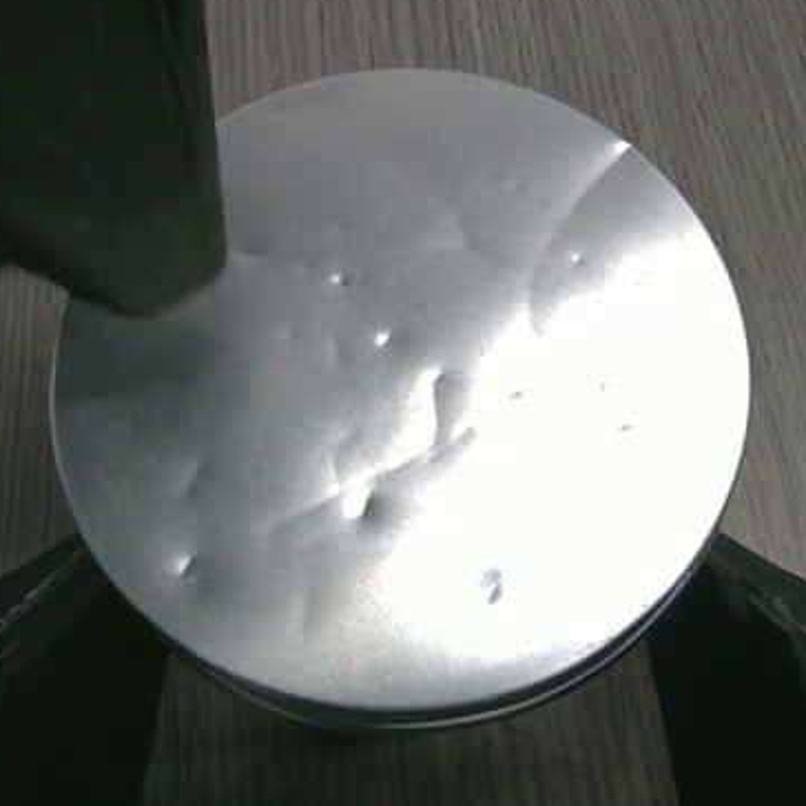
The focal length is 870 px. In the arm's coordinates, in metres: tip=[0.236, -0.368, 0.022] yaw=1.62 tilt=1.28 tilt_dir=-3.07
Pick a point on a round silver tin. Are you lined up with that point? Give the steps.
Round silver tin: at (410, 470)
Where the gripper would land if lowered straight down: (410, 520)
Error right in the image ≈ 0.006 m
Error up in the image ≈ -0.010 m (as if seen from straight overhead; perspective puts the point's pixel above the landing spot)
Image right, in the arm's axes = (cos(yaw), sin(yaw)) = (cos(1.62), sin(1.62)) = (-0.049, 0.999)
Image up, in the arm's axes = (-sin(yaw), cos(yaw)) = (-0.999, -0.049)
Move = error right · image right + error up · image up = 0.006 · (-0.049, 0.999) + (-0.010) · (-0.999, -0.049) = (0.010, 0.006) m
Goal = tip + move = (0.236, -0.368) + (0.010, 0.006) = (0.246, -0.362) m
Distance to move = √(0.010² + 0.006²) = 0.012 m
Lined up (within 0.02 m)? 0.012 < 0.02, so yes
